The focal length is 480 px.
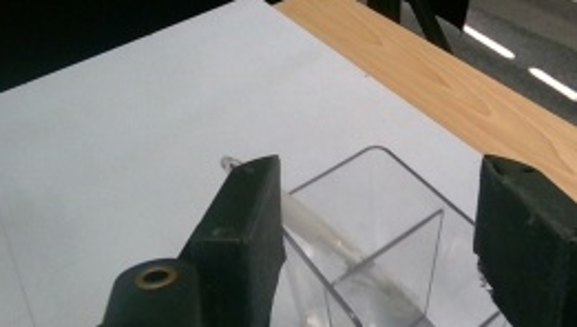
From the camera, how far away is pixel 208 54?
468 millimetres

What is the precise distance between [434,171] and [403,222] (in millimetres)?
129

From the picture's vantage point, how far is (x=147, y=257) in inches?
12.42

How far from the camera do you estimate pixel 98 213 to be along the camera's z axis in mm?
347

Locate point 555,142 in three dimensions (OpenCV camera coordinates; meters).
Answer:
(0.213, -0.017, 0.362)

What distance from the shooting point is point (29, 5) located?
0.841 metres

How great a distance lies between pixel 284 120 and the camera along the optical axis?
38.9cm

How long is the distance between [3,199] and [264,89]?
21.3 cm

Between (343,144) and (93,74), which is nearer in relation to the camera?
(343,144)

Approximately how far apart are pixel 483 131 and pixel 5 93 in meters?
0.423

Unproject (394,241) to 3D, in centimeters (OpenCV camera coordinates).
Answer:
(4.2, 3.1, 18.5)

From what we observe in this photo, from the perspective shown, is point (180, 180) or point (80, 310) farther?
point (180, 180)

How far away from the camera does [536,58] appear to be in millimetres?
1421

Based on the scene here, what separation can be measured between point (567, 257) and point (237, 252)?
49 millimetres

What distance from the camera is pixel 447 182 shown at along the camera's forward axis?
32.5 centimetres

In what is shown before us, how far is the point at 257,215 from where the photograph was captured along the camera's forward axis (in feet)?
0.265

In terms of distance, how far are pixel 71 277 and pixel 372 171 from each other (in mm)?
209

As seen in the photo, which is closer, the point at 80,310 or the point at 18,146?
the point at 80,310

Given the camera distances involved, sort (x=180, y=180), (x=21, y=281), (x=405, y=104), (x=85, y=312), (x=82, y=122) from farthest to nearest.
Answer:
(x=82, y=122) → (x=405, y=104) → (x=180, y=180) → (x=21, y=281) → (x=85, y=312)

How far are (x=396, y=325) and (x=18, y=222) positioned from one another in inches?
10.49

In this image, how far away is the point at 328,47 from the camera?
45.4 centimetres

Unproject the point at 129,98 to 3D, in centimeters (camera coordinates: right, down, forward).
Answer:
(-13.6, -5.7, 43.3)

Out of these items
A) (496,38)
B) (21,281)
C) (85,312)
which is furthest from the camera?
(496,38)
